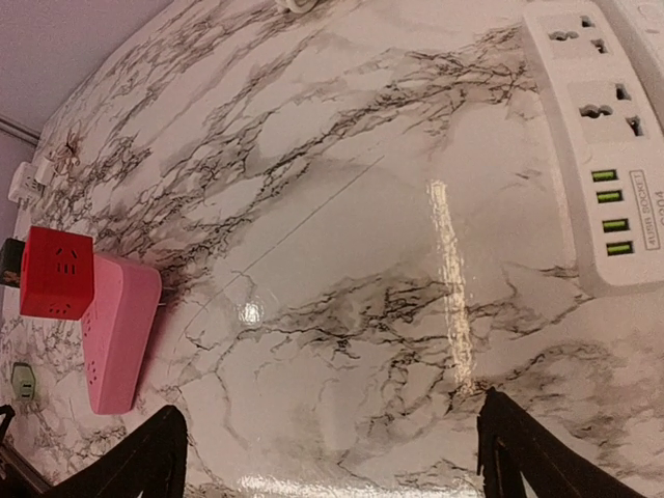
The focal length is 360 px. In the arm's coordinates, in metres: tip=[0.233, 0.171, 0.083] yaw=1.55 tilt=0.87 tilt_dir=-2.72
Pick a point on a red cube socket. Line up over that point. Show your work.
Red cube socket: at (58, 264)
Where the gripper would land: (400, 396)
Gap right in the picture ≈ -0.240 m
Gap up in the picture ≈ 0.079 m
Picture right, in the arm's axes = (cos(yaw), sin(yaw)) = (cos(1.55), sin(1.55)) = (0.021, 1.000)
Picture up, in the arm's axes = (-sin(yaw), cos(yaw)) = (-1.000, 0.021)
Move = gap right * picture right + gap up * picture up = -0.240 * (0.021, 1.000) + 0.079 * (-1.000, 0.021) = (-0.084, -0.238) m
Goal = tip + move = (0.233, 0.171) + (-0.084, -0.238) = (0.149, -0.067) m
Distance to move = sqrt((-0.084)^2 + (-0.238)^2) = 0.252 m
Lined up before moving (within 0.02 m)? 0.252 >= 0.02, so no
